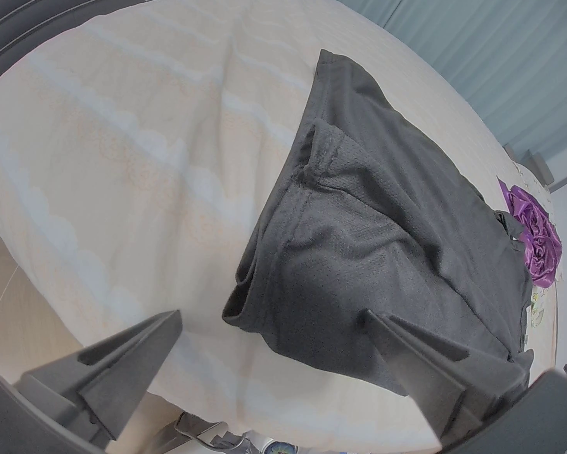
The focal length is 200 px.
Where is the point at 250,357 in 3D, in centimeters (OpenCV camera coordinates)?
(-1.5, 6.3, 8.8)

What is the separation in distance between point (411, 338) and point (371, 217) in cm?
8.3

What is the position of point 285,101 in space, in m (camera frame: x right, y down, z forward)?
(0.003, -0.109, 0.158)

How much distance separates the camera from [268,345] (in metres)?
0.093

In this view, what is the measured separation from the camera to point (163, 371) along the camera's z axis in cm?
7.7

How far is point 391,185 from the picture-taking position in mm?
129

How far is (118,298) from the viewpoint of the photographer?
7.6cm

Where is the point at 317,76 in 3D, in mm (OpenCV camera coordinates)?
(39, -165, 188)

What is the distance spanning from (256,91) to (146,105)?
0.297 ft

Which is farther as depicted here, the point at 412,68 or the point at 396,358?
the point at 412,68

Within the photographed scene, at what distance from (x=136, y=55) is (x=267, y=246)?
216 millimetres

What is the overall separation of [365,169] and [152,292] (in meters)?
0.143

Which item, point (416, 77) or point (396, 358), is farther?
point (416, 77)

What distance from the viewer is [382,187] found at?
0.129 meters

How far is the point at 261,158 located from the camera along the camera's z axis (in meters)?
0.127

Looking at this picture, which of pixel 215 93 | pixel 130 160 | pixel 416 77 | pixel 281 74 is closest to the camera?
pixel 130 160

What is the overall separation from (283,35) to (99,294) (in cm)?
36.4

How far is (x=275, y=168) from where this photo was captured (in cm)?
12.9

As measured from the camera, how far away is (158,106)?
0.113m

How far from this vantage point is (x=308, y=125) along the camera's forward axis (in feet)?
0.488

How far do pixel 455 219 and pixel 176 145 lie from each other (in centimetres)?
27.0

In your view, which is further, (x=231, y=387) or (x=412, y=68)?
(x=412, y=68)

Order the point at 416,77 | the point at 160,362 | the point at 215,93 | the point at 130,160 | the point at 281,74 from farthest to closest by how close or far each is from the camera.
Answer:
the point at 416,77 > the point at 281,74 > the point at 215,93 > the point at 130,160 > the point at 160,362
